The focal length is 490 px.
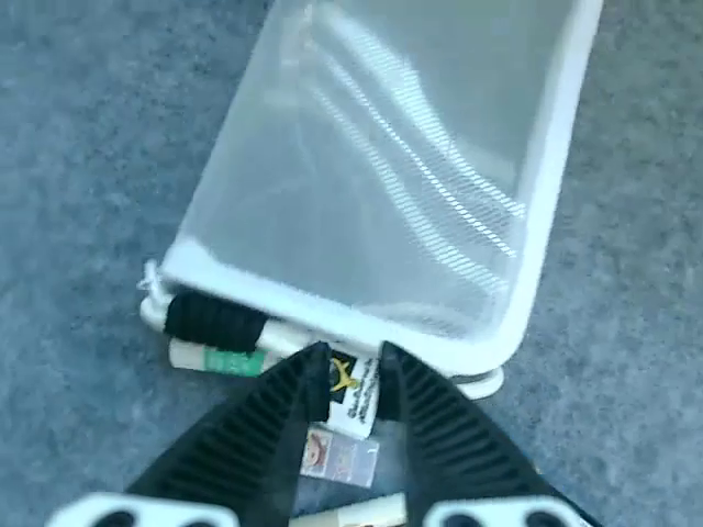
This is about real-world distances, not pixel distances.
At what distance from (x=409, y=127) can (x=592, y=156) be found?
0.261 feet

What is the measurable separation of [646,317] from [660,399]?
3.3cm

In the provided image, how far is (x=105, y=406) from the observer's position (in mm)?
194

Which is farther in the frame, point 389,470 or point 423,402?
point 389,470

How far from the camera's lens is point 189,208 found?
0.20 meters

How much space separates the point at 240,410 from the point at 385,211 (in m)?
0.12

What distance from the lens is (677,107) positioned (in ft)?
0.71

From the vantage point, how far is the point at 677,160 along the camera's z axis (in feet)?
0.70

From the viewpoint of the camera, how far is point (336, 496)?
0.626ft

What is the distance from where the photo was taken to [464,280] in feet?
0.66

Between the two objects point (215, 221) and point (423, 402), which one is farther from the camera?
point (215, 221)

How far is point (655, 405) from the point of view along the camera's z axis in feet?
0.65

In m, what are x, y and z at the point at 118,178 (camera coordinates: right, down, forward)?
(-0.102, -0.036, 0.207)

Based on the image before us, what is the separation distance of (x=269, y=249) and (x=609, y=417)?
15.1 cm

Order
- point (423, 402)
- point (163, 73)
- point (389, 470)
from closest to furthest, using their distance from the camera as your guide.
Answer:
point (423, 402) < point (389, 470) < point (163, 73)

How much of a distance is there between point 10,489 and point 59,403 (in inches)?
1.47

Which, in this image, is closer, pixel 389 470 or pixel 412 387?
pixel 412 387

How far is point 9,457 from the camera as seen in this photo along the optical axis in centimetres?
19.1

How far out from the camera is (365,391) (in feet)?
0.59

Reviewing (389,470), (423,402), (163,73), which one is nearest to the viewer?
(423,402)

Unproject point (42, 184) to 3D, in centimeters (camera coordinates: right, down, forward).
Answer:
(-13.3, -3.3, 20.6)

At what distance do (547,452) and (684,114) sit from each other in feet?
0.51

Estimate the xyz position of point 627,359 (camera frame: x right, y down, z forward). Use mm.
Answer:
(107, 39, 200)
